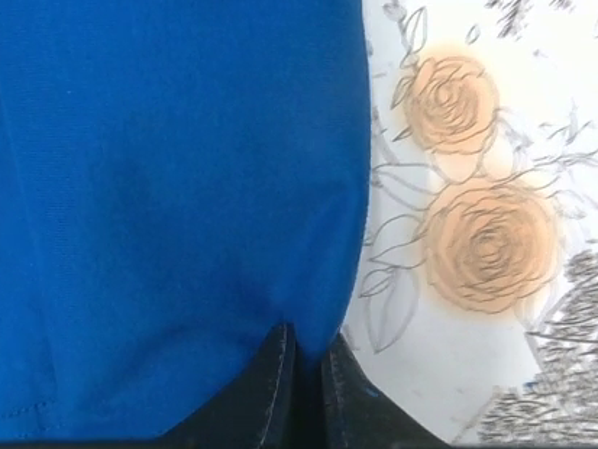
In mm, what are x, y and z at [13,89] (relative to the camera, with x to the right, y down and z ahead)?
(-71, -33, 145)

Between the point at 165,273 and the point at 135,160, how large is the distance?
0.096 ft

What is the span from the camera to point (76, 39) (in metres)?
0.144

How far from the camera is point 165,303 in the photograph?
146 mm

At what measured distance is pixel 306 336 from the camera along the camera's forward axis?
0.139 meters

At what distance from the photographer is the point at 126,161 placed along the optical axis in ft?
0.475

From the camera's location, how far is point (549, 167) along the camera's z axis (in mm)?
162

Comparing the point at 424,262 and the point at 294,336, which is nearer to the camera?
the point at 294,336

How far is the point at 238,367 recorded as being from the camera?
14.7 cm

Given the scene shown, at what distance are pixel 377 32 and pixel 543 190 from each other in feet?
0.213

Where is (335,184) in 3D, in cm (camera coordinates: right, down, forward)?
(0.9, -1.0, 14.4)

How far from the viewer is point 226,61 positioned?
0.145 meters

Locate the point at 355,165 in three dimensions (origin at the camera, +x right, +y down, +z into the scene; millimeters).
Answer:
(14, -15, 145)

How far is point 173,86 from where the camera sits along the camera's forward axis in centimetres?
14.5

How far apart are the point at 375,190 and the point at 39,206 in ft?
0.291

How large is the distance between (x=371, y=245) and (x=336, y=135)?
0.117 ft

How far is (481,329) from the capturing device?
16.4 centimetres

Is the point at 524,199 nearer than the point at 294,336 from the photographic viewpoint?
No

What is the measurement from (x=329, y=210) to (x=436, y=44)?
5.8 cm

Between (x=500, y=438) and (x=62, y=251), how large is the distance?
0.136 m
